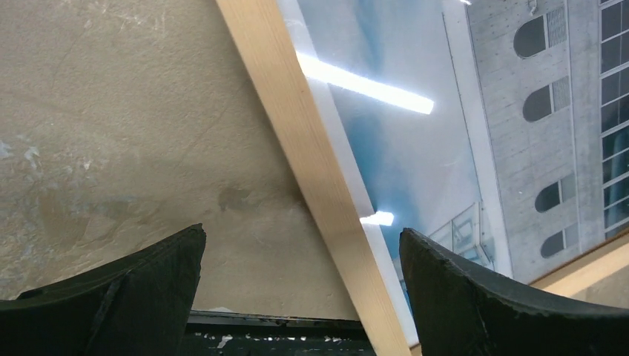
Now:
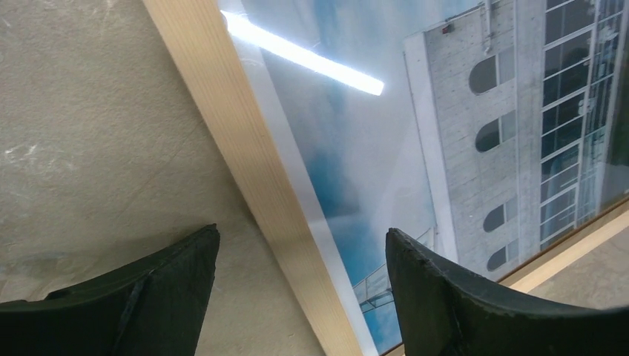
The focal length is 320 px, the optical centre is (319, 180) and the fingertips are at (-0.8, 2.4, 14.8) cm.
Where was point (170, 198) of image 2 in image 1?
[220, 151]
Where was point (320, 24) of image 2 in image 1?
out of view
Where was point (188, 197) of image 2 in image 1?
[235, 151]
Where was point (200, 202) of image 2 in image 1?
[245, 157]
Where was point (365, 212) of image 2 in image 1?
[405, 181]
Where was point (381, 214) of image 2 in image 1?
[421, 184]
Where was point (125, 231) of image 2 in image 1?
[182, 181]
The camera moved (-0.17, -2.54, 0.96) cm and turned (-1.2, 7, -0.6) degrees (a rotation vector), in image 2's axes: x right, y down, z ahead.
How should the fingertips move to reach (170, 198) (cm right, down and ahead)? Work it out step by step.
In image 1: (220, 151)
Lens distortion: small
With the camera's turn undone = (220, 151) rotated by (1.2, -7, 0.6) degrees = (175, 141)
Shift in y = 141 - 198 = -57 px
Pixels from centre = 141 - 180 = -39 px
Depth = (focal length * move down - pixels from centre * move ahead) / shift = (320 * (-2.54) - (-39) * 0.96) / (-57) = (-812.8 - (-37.44)) / (-57) = -775.36 / (-57) = 13.6 cm
Right of the camera = (x - centre x) * depth / focal length = (170 - 319) * 13.6 / 320 = -6.3 cm
Down from the camera = (y - centre y) * depth / focal length = (198 - 180) * 13.6 / 320 = 0.8 cm
From the fingertips = (right, down, depth) - fingertips = (-6.3, 0.8, 13.6) - (-0.8, 2.4, 14.8) = (-5.5, -1.6, -1.2) cm
Between the fingers? no
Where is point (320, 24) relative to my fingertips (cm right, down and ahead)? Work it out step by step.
In image 1: out of view, so can't triangulate
Estimated depth ≈ 12.9 cm
Right of the camera = (x - centre x) * depth / focal length = (320 - 319) * 12.9 / 320 = 0.0 cm
Down from the camera = (y - centre y) * depth / focal length = (24 - 180) * 12.9 / 320 = -6.3 cm
From the fingertips = (right, down, depth) - fingertips = (0.0, -6.3, 12.9) - (-0.8, 2.4, 14.8) = (0.8, -8.7, -1.9) cm
Between the fingers? no
